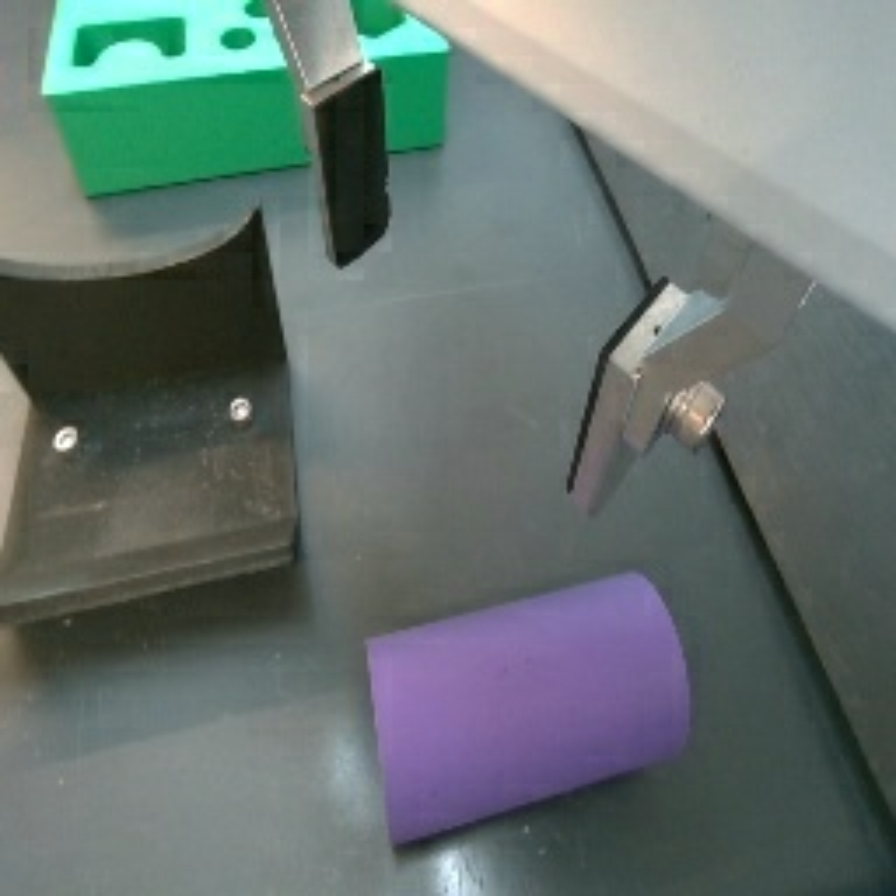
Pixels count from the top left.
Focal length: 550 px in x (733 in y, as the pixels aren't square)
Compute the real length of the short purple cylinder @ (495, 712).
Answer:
9.8 centimeters
